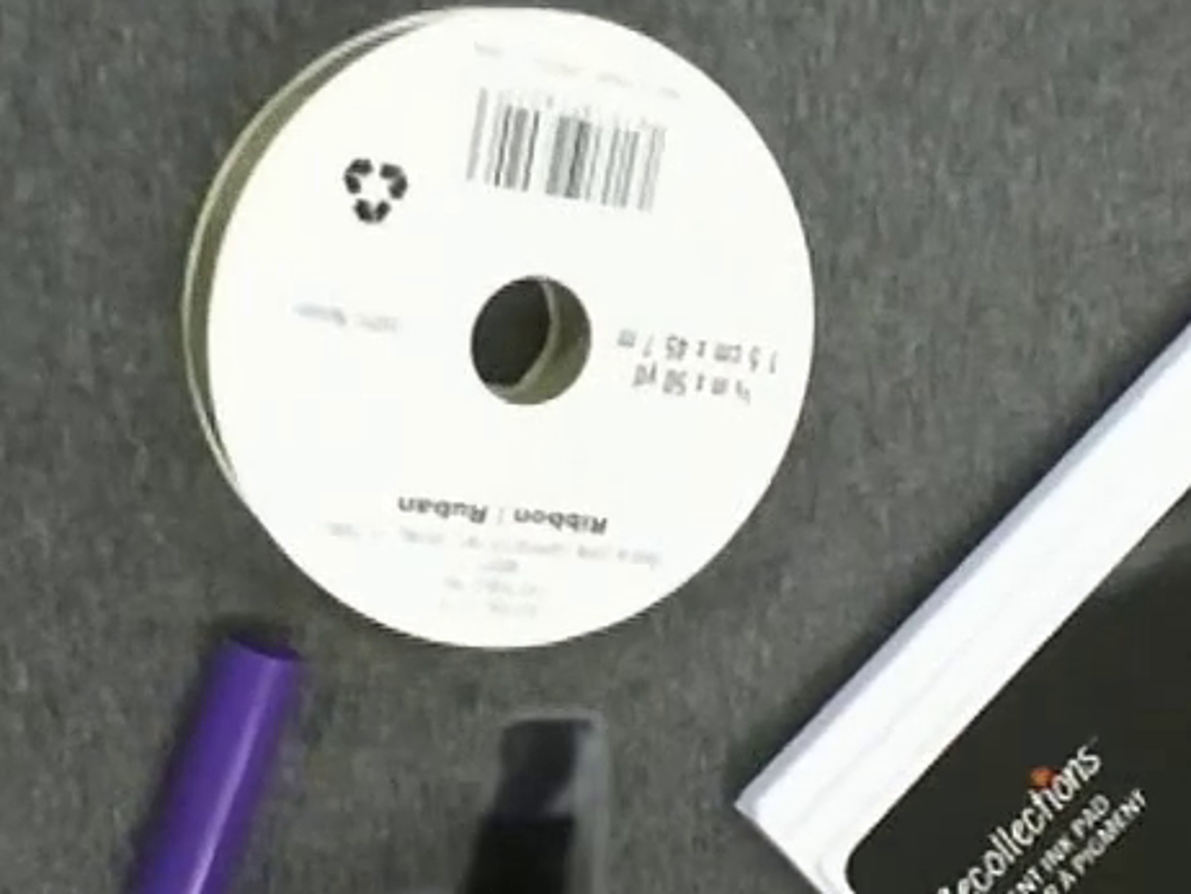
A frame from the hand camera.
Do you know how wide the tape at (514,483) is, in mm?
102 mm.
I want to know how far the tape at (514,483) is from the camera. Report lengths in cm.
30.6 cm.
